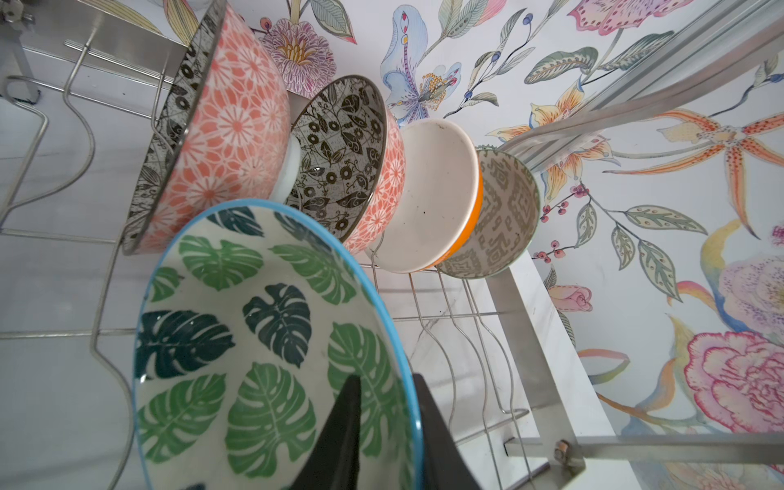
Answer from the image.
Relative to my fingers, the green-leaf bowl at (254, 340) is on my left.
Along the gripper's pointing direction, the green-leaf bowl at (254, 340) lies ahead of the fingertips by 3 centimeters.
